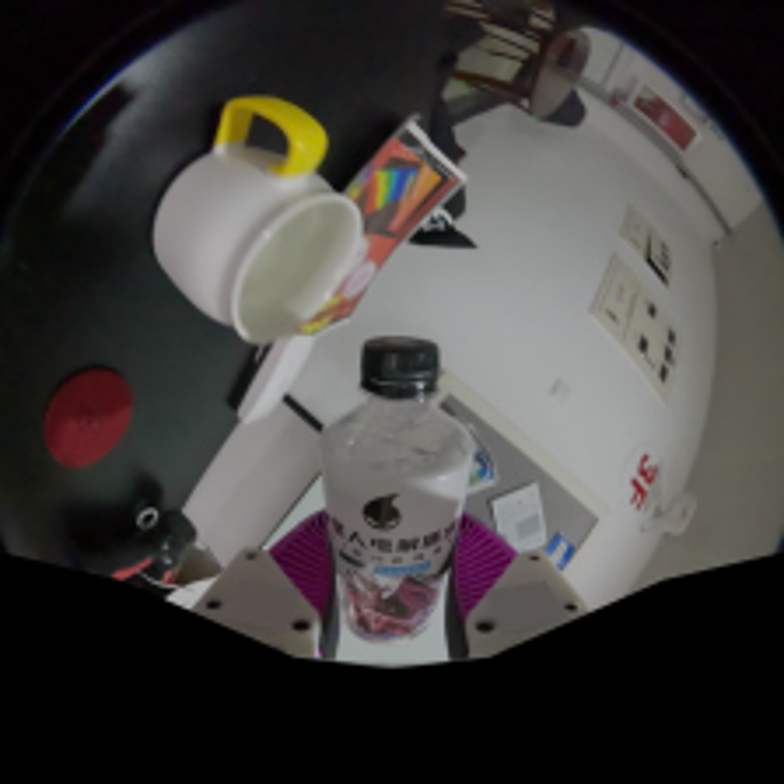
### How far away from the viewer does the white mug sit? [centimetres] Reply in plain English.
8.9 cm.

